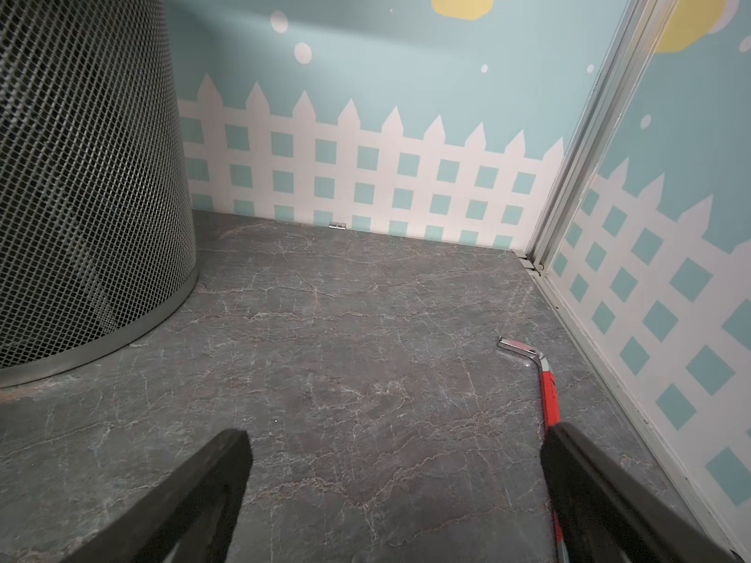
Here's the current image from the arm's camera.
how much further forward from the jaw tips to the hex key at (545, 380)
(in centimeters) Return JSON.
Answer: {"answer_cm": 15.5}
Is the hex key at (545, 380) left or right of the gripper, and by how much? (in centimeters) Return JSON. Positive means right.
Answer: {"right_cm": 13.4}
